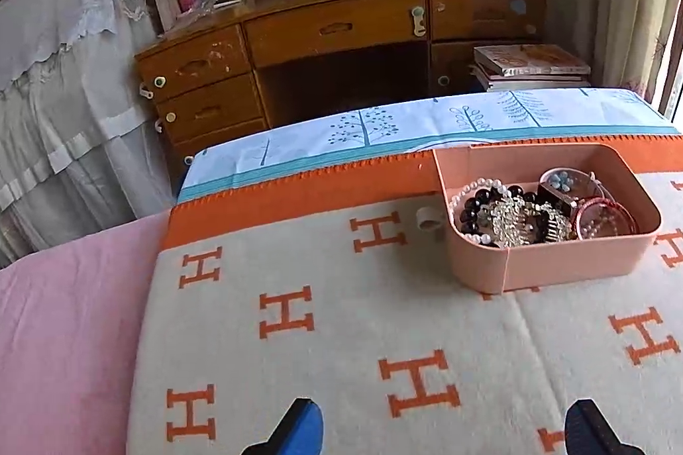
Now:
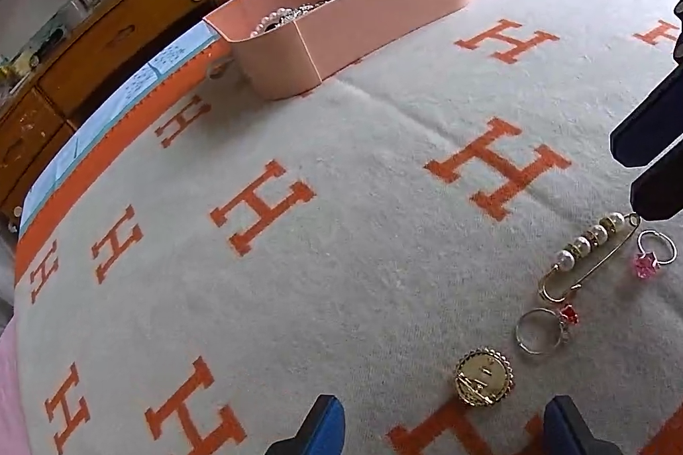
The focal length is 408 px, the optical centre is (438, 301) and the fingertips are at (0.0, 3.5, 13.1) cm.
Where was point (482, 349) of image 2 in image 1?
out of view
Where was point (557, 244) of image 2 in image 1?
out of view
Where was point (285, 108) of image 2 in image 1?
[466, 301]
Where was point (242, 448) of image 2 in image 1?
out of view
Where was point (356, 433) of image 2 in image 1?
out of view
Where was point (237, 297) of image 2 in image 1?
[378, 447]
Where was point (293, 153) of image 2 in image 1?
[458, 356]
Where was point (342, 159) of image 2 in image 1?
[489, 389]
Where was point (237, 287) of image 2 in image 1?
[380, 439]
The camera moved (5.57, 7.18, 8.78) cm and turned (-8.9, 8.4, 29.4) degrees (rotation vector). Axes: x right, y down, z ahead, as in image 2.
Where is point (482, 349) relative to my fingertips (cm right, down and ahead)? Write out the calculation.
Same point in image 1: out of view, so can't triangulate
Depth ≈ 13.7 cm
Right of the camera = (x − centre x) × depth ÷ focal length = (482 − 438) × 13.7 ÷ 408 = 1.5 cm
Down from the camera = (y − centre y) × depth ÷ focal length = (349 − 301) × 13.7 ÷ 408 = 1.6 cm
Offset = (right, down, depth) − fingertips = (1.5, 1.6, 13.7) − (0.0, 3.5, 13.1) = (1.5, -1.9, 0.6) cm
Between the fingers? maybe
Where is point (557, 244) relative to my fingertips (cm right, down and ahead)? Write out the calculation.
Same point in image 1: out of view, so can't triangulate
Depth ≈ 15.0 cm
Right of the camera ≈ 4.5 cm
Down from the camera ≈ -2.2 cm
Offset = (right, down, depth) − fingertips = (4.5, -2.2, 15.0) − (0.0, 3.5, 13.1) = (4.5, -5.7, 1.9) cm
Between the fingers? no
